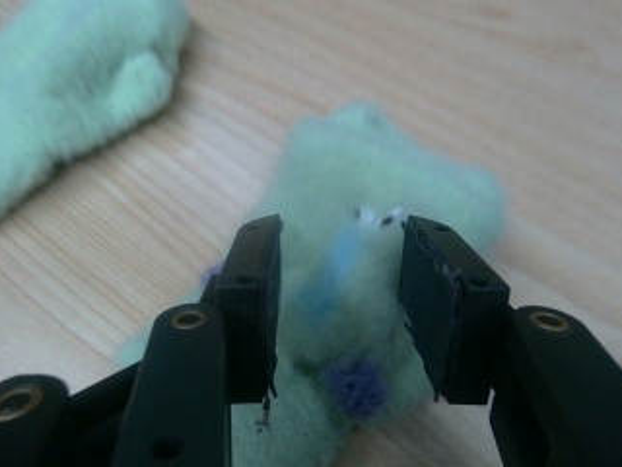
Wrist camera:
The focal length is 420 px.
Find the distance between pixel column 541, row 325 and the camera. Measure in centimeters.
6.6 cm

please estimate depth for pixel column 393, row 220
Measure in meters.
0.098 m

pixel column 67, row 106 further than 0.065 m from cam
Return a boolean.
true

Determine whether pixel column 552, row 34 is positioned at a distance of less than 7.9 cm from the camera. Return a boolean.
false

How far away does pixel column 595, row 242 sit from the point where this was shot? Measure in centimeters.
14.3 cm

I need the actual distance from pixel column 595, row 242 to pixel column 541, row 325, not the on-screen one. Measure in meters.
0.098 m

